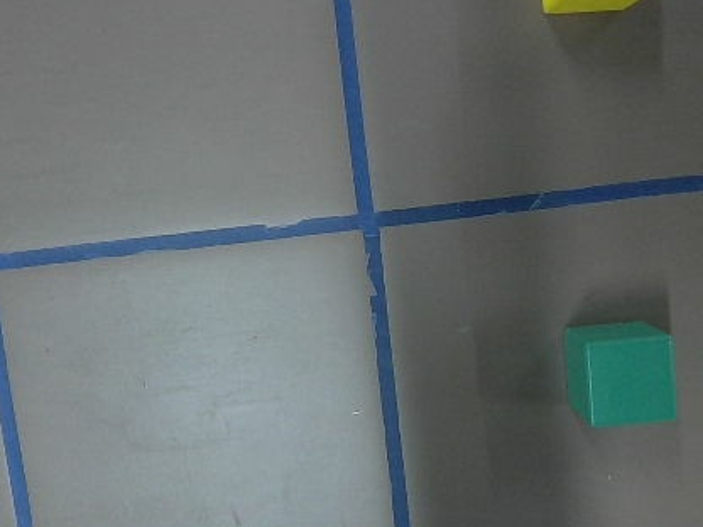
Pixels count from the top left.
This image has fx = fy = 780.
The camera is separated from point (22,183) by 47.9 centimetres.
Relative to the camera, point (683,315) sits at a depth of 48.2 centimetres.
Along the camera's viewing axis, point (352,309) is 48.5 centimetres out.
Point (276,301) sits 48.5 centimetres from the camera.
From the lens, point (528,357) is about 48.7 centimetres away.
